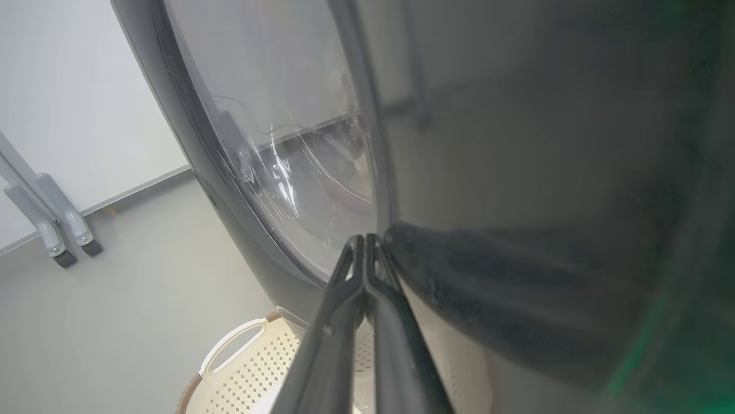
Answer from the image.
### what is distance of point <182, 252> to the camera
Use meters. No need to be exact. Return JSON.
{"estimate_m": 0.80}

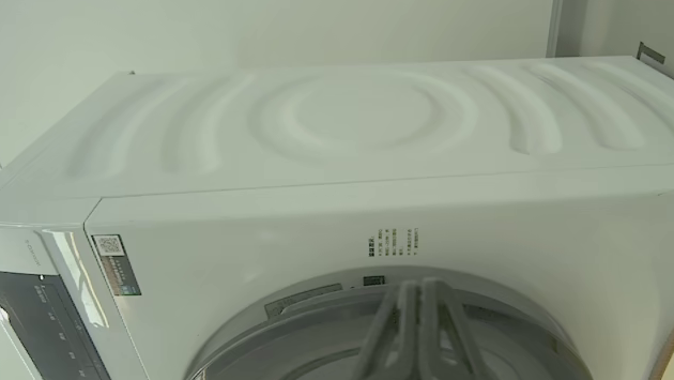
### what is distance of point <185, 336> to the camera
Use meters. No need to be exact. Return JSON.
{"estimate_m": 0.45}

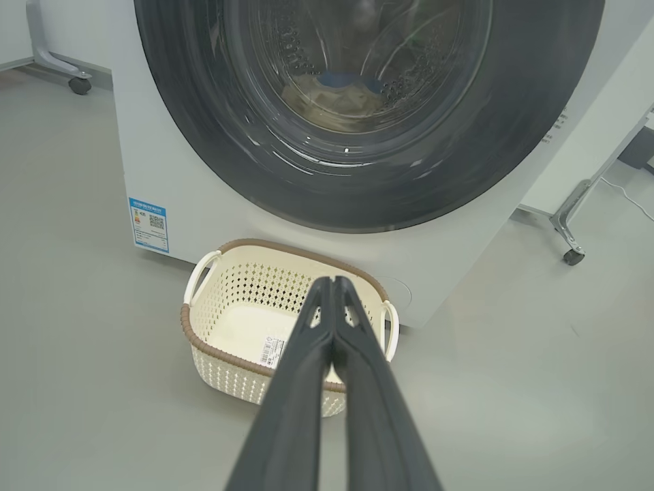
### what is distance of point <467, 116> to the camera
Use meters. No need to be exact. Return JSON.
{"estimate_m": 0.39}

